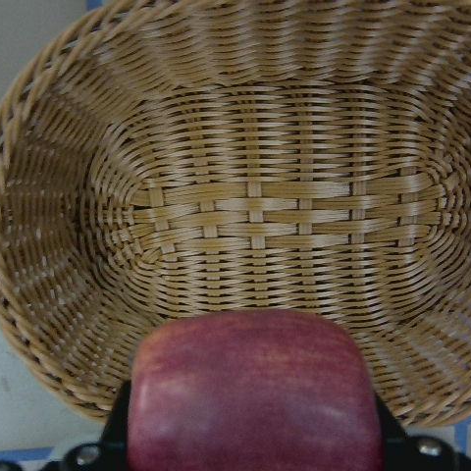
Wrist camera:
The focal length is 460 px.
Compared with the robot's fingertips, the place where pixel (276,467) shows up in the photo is lower.
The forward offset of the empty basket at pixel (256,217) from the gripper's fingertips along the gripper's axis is 5.3 inches.
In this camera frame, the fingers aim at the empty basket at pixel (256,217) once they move up.
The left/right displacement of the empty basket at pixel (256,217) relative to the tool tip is 0.7 inches to the right.
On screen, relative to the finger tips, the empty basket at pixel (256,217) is higher.
